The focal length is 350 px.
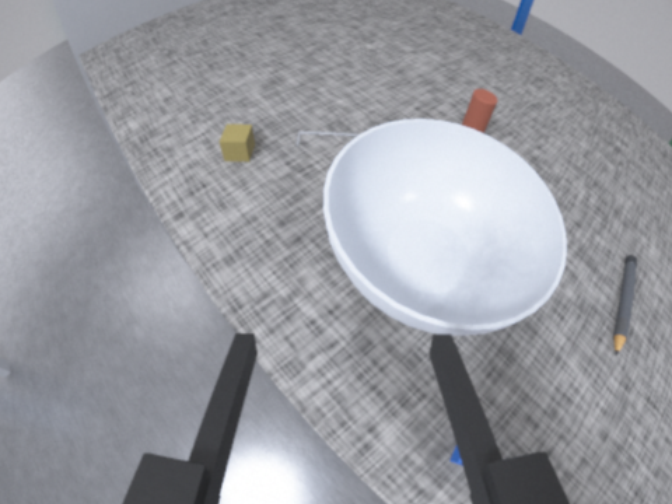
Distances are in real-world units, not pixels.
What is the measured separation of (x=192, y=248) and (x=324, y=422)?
0.612ft

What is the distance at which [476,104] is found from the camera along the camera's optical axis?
0.33m

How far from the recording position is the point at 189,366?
110.2 cm

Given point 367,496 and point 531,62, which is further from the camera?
point 367,496

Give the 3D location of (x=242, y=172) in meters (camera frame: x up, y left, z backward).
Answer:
(0.081, 0.096, -0.345)

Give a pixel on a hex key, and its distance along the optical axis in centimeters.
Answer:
(321, 133), 37.7 centimeters

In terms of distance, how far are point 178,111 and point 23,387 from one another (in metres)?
1.45

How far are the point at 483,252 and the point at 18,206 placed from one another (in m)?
2.28

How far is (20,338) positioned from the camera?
1069mm

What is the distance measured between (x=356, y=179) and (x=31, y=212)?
2.04 metres

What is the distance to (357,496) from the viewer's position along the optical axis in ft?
2.99

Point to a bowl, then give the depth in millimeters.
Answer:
(444, 227), 315 millimeters

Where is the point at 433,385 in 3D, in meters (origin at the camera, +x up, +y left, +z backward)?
(-0.102, -0.074, -0.246)

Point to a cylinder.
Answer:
[479,109]

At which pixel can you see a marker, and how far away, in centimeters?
[625, 303], 26.8 centimeters

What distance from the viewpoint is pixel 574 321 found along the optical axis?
273mm

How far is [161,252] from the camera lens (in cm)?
132.1

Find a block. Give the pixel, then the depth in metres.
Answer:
[237, 143], 0.330 metres

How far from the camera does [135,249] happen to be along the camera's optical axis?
4.336ft

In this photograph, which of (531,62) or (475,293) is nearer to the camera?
(475,293)

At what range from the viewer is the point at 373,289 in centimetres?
20.0

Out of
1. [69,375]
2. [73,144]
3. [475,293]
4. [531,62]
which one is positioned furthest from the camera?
[73,144]
